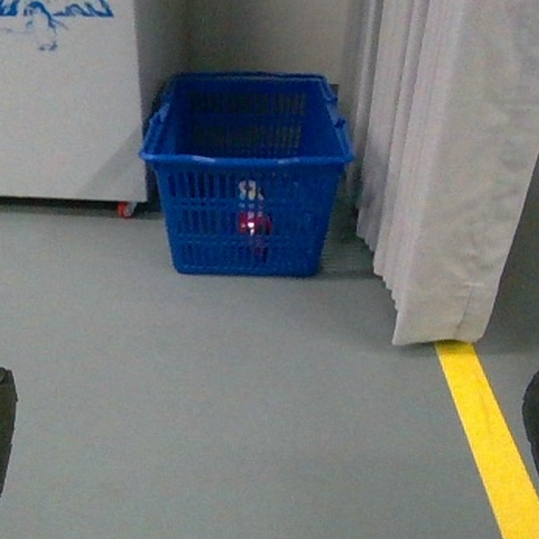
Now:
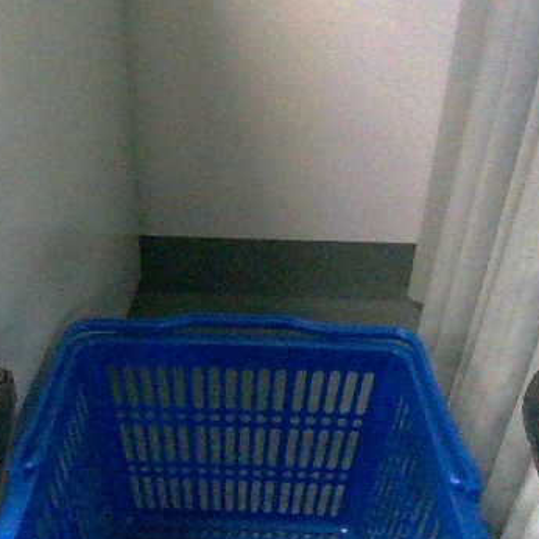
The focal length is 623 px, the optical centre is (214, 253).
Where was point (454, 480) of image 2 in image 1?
moved
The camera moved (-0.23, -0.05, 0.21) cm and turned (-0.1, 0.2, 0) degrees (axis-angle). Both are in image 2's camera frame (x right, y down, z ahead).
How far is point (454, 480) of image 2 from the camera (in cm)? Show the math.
Same point in image 1: it moved, so can't triangulate
Depth by eye ~ 42.2 cm
